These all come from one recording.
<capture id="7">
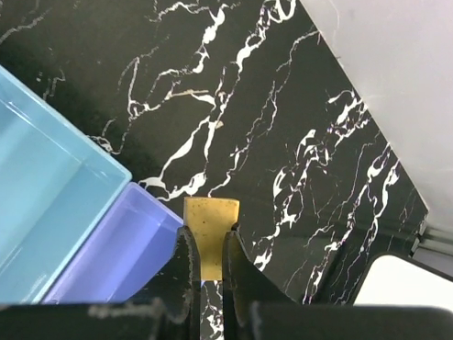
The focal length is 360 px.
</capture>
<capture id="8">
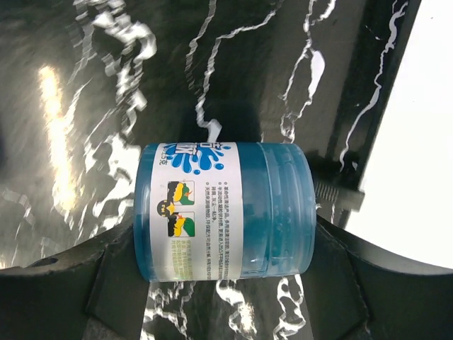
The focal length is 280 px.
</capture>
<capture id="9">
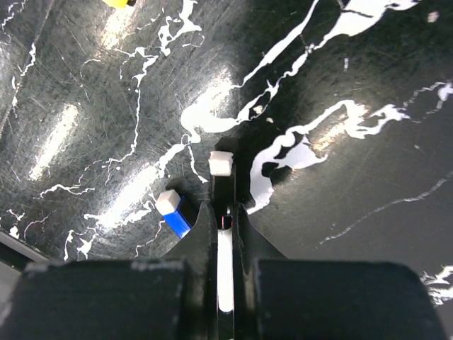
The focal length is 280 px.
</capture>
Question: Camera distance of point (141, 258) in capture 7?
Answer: 10.0 in.

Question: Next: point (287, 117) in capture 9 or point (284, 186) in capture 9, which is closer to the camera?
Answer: Point (287, 117) in capture 9.

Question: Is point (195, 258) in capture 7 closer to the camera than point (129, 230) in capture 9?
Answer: Yes.

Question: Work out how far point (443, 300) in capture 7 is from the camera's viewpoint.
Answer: 14.5 in.

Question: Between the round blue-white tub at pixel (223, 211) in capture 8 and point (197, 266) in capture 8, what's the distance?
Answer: 0.9 in.

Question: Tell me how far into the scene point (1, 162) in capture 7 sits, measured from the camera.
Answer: 7.7 in.

